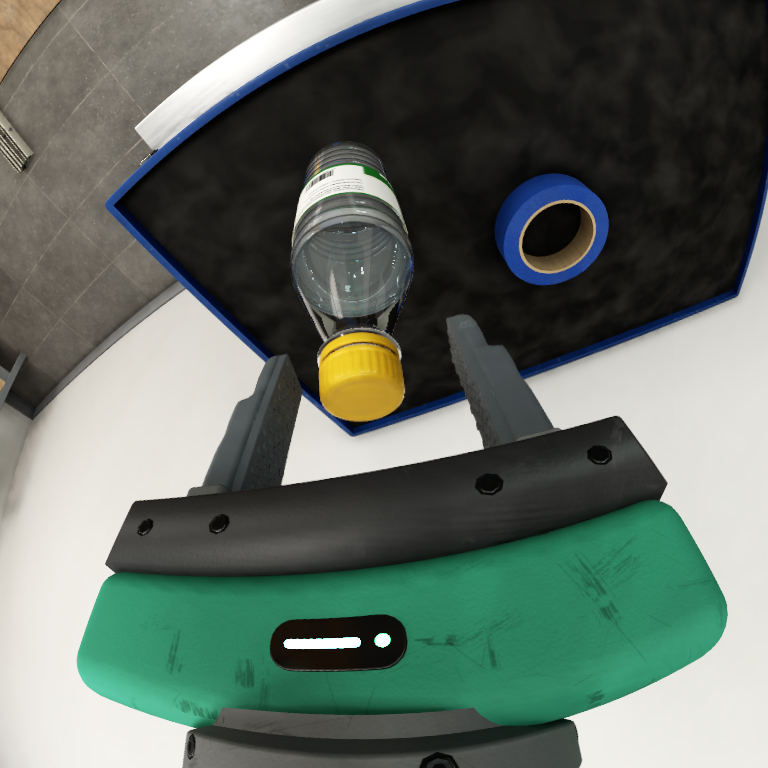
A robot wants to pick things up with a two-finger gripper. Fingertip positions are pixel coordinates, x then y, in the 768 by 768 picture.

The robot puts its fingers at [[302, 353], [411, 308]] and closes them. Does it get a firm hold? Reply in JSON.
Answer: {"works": true}

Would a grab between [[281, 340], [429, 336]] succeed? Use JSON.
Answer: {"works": true}

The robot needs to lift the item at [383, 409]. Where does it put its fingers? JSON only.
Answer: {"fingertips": [[290, 344], [423, 332]]}

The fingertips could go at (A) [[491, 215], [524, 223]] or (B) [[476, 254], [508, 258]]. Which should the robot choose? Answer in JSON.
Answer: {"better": "A", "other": "finger_hits_object"}

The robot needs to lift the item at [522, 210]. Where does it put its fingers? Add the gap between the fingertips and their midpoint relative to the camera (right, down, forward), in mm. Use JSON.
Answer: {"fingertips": [[499, 269], [531, 243]], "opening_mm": 42, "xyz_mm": [129, -125, 334]}

